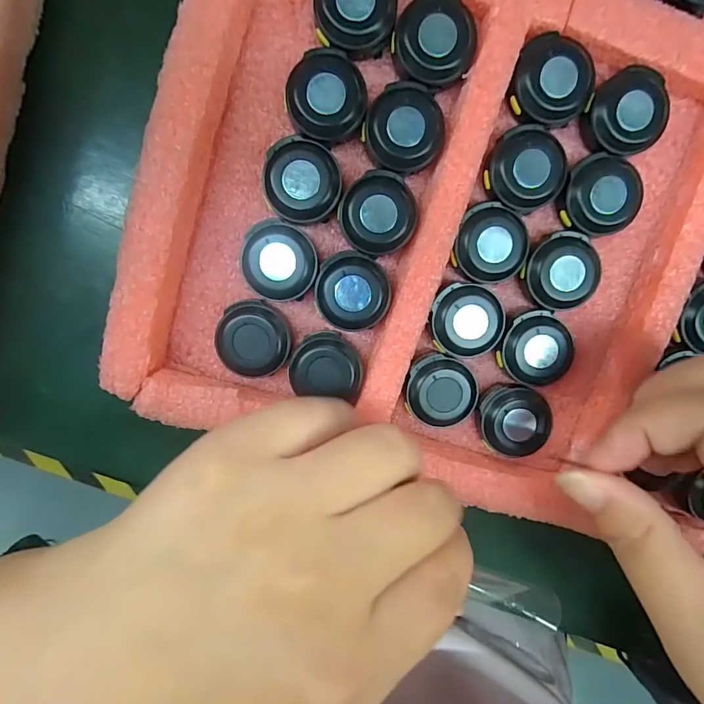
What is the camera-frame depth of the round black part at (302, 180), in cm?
16.7
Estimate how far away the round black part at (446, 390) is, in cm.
18.3
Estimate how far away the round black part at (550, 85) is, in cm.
16.4
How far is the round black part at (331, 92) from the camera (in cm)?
16.2
